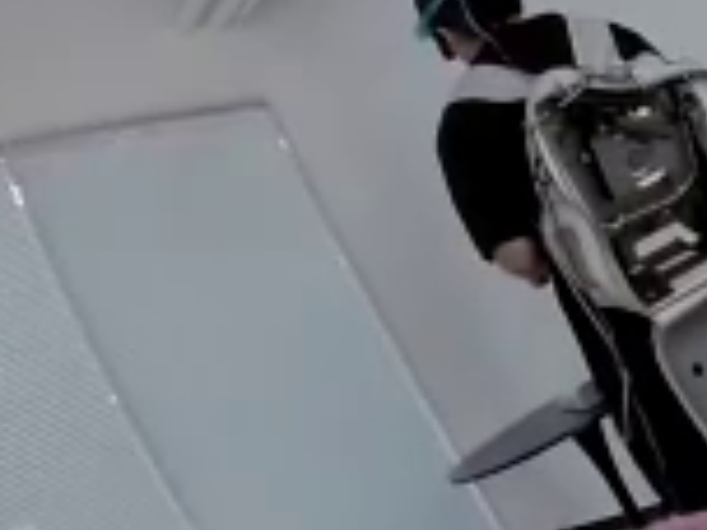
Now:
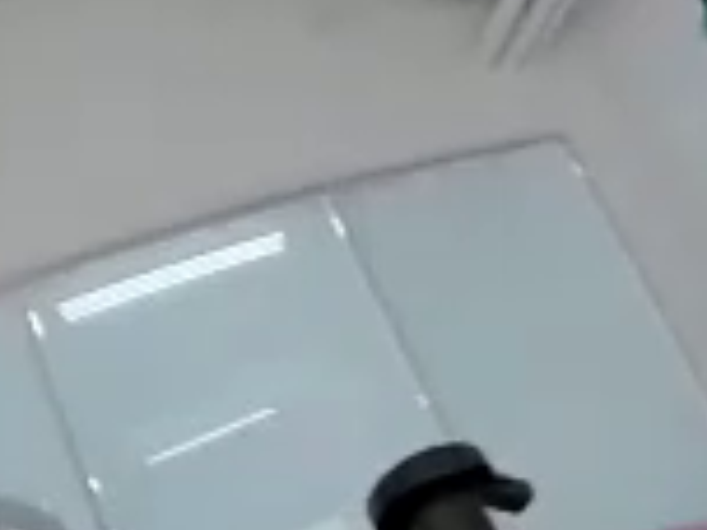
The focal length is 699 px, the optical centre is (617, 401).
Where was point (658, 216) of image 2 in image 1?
[365, 192]
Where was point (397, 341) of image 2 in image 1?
[79, 324]
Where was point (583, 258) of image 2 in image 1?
[285, 233]
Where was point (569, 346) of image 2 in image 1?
[269, 324]
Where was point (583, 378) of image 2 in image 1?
[284, 358]
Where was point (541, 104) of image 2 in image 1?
[247, 72]
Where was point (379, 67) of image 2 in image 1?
[75, 23]
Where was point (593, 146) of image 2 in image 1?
[299, 118]
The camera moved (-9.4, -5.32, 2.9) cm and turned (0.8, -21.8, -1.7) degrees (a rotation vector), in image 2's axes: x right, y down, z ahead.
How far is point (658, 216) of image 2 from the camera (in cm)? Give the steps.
Match in image 1: (365, 192)
Lens distortion: too large to triangulate
Estimated depth ≈ 292.1 cm
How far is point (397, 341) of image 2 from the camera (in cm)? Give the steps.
Match in image 1: (79, 324)
Lens distortion: too large to triangulate
Estimated depth ≈ 233.7 cm
